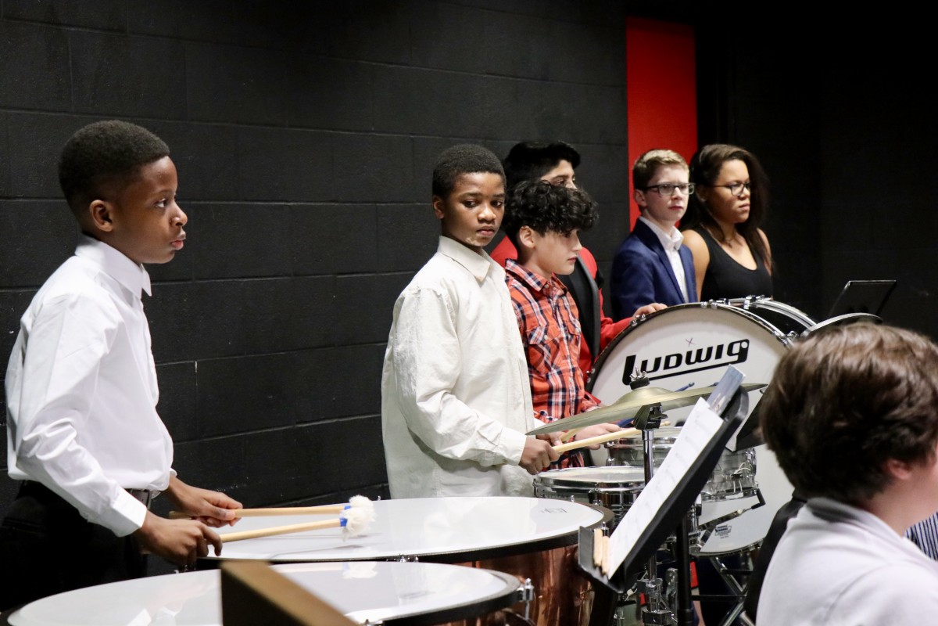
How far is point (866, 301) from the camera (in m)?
3.818
